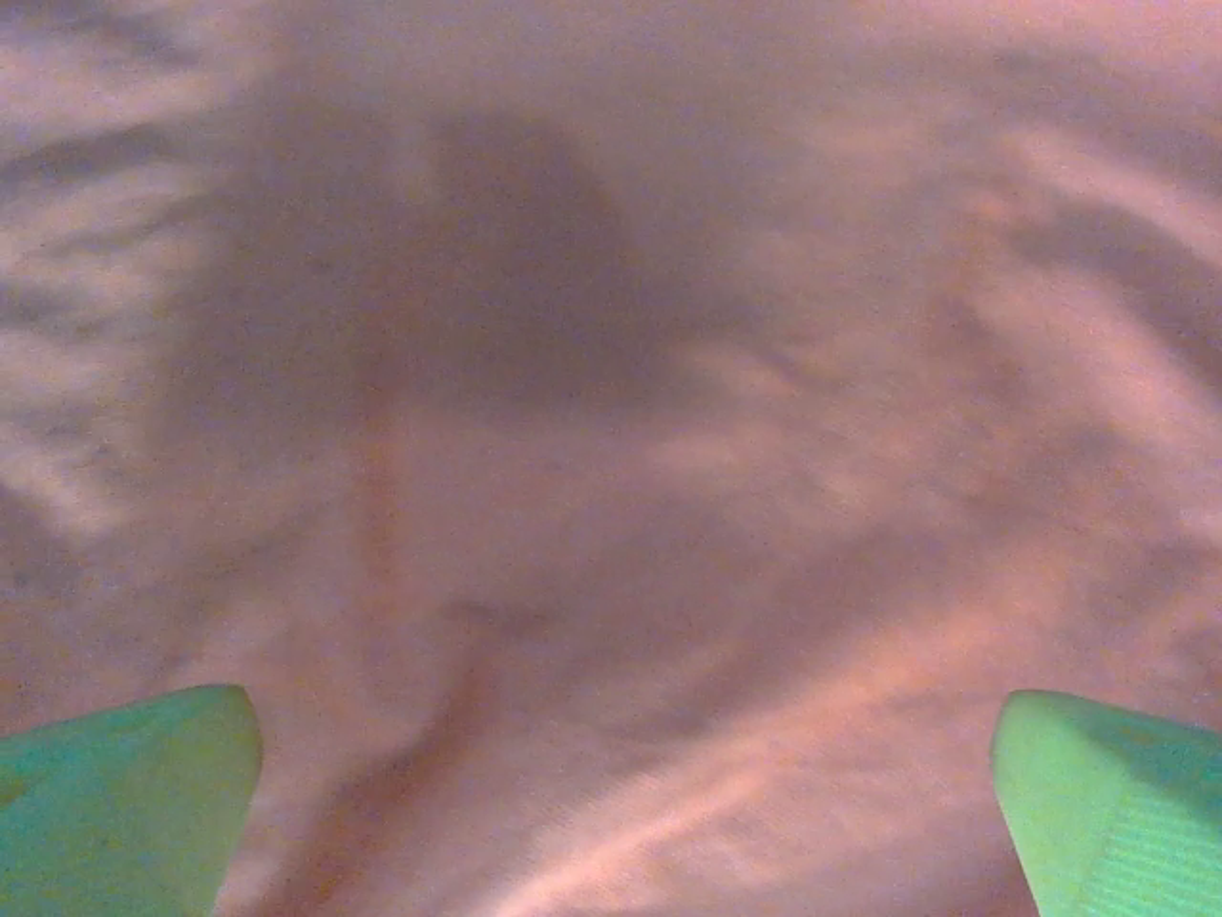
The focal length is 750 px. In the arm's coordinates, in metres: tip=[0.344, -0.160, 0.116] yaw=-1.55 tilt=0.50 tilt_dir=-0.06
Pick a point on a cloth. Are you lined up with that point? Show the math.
Cloth: pixel (631, 409)
Going straight down, the gripper lands at: (606, 598)
Error right in the image ≈ 0.007 m
Error up in the image ≈ 0.050 m
Image right, in the arm's axes = (cos(yaw), sin(yaw)) = (cos(-1.55), sin(-1.55)) = (0.021, -1.000)
Image up, in the arm's axes = (-sin(yaw), cos(yaw)) = (1.000, 0.021)
Move = error right * image right + error up * image up = 0.007 * (0.021, -1.000) + 0.050 * (1.000, 0.021) = (0.050, -0.006) m
New position = tip + move = (0.344, -0.160) + (0.050, -0.006) = (0.394, -0.166) m
Distance to move = sqrt(0.050^2 + (-0.006)^2) = 0.050 m
Lined up (within 0.02 m)? 0.050 >= 0.02, so no
